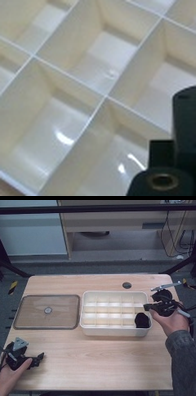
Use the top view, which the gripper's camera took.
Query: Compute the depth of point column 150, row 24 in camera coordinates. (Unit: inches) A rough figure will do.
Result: 10 in
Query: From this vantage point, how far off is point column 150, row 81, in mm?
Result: 276 mm
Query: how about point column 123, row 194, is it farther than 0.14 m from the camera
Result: Yes
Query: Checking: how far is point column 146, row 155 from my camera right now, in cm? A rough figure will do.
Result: 26 cm
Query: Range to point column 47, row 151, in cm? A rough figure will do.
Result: 28 cm
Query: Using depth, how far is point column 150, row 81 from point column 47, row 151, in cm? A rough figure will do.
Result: 9 cm
